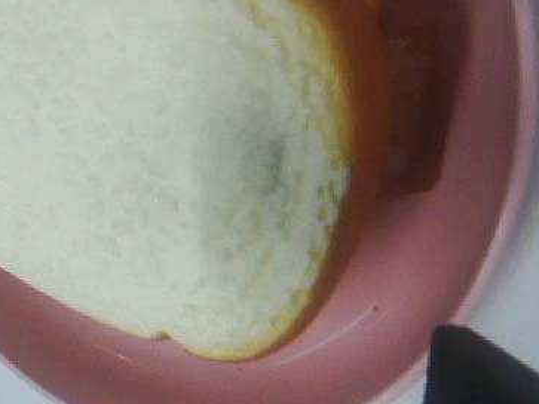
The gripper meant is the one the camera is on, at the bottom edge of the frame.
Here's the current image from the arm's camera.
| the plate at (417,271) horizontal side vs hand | right |
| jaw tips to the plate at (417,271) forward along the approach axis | 7cm |
